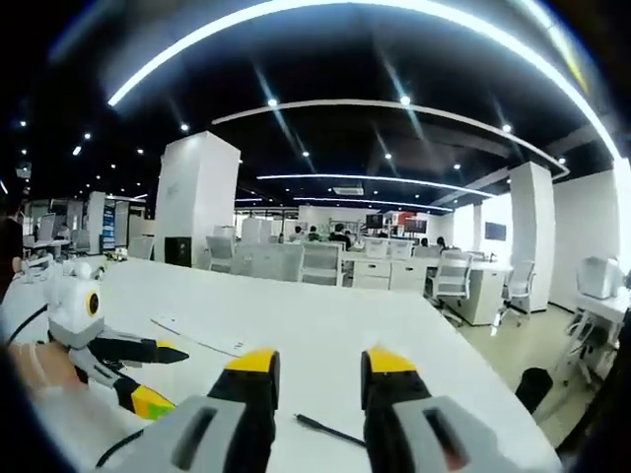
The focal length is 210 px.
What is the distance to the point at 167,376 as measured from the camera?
21.4 cm

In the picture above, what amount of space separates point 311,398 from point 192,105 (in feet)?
11.999

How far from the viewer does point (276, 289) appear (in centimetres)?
82.3

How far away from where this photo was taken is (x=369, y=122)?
280.7 cm

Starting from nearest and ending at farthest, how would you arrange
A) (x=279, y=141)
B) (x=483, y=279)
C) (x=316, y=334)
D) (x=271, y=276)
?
(x=316, y=334)
(x=271, y=276)
(x=483, y=279)
(x=279, y=141)

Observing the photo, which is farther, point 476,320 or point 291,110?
point 291,110

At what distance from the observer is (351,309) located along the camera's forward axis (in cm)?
62.3

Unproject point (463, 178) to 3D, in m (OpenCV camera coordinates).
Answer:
(3.666, -1.848, 4.057)

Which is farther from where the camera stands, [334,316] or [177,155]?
[177,155]

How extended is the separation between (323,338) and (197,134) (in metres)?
3.445

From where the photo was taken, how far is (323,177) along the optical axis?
487.8cm

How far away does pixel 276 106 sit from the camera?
215.5cm

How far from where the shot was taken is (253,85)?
1999 millimetres

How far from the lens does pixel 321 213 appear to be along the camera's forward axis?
17.027 ft

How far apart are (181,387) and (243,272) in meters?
0.927

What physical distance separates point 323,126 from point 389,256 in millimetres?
2415

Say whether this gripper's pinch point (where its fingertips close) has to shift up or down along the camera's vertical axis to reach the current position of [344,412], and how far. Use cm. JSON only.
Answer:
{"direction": "down", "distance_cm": 15.3}

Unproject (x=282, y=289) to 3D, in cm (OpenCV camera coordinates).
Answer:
(-14.4, 15.0, 82.8)

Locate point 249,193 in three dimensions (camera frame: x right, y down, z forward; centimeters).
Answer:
(-181.1, -156.4, 519.8)

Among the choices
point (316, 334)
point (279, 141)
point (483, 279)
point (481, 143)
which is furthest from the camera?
point (279, 141)

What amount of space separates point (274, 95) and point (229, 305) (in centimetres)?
291.6

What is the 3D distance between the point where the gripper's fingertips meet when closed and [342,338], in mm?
338

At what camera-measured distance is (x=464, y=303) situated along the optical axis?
2192mm

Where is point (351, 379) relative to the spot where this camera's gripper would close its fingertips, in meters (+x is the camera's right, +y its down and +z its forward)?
(0.042, 0.149, 0.158)

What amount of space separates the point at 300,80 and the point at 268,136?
161.3 centimetres

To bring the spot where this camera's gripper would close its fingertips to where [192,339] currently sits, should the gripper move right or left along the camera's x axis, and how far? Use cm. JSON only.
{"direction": "left", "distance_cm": 26.7}

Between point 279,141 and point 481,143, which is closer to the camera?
point 481,143
